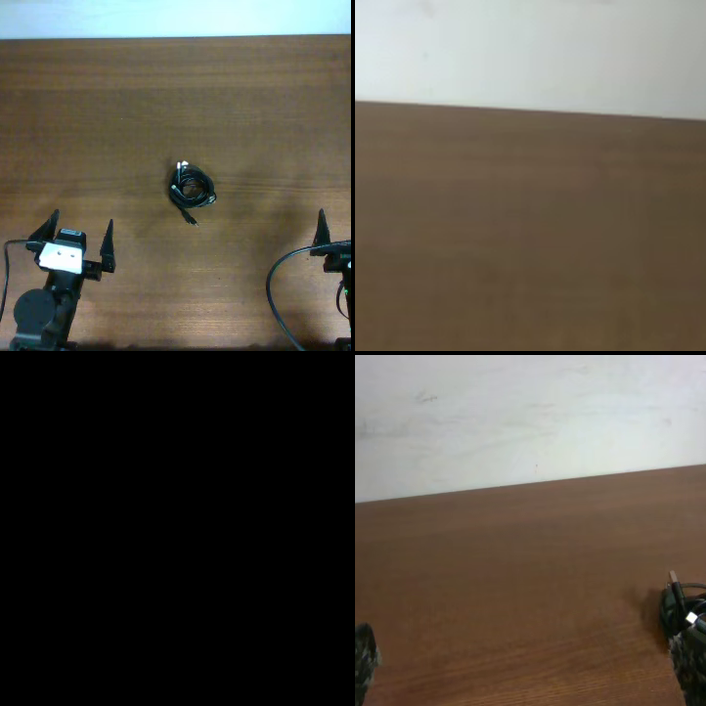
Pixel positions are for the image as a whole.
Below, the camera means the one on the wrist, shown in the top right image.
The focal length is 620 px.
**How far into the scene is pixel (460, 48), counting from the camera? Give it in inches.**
23.8 inches.

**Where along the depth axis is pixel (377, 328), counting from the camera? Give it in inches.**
13.6 inches.

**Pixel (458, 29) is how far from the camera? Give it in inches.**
23.4 inches.

